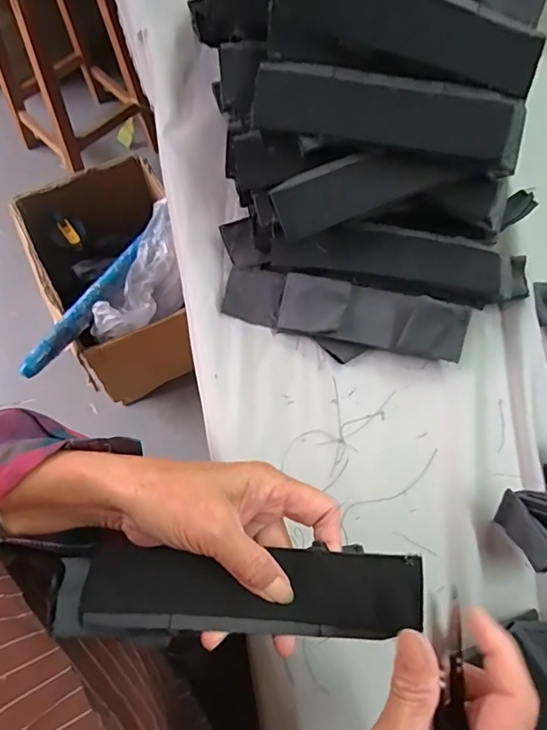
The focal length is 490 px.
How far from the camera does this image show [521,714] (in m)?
0.183

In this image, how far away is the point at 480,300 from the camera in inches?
16.70

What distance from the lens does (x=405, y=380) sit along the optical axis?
0.410 meters

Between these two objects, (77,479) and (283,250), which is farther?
(283,250)

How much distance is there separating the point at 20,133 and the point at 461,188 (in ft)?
4.840

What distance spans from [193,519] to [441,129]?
13.32 inches

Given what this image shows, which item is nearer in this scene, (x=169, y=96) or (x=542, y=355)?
(x=542, y=355)

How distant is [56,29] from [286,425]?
4.483 feet

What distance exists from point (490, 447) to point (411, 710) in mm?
243

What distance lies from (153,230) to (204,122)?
494 millimetres

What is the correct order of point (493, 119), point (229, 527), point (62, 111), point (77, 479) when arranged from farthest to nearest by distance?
1. point (62, 111)
2. point (493, 119)
3. point (77, 479)
4. point (229, 527)

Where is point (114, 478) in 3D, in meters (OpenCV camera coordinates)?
(-0.083, 0.062, 0.248)

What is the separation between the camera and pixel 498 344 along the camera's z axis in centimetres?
42.8

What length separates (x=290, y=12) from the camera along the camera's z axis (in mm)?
376

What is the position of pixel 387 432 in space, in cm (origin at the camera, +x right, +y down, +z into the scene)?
(9.2, 6.0, 38.9)

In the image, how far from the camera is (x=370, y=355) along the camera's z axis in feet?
1.372

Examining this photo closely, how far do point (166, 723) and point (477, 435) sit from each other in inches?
12.53

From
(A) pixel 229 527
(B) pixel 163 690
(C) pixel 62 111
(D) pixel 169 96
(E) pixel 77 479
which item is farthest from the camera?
(C) pixel 62 111

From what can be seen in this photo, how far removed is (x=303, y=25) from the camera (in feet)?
1.238

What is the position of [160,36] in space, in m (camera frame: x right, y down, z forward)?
(-0.116, -0.323, 0.563)

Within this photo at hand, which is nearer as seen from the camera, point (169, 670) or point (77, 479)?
point (77, 479)

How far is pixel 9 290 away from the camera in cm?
144.6

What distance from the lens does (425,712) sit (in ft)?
0.626
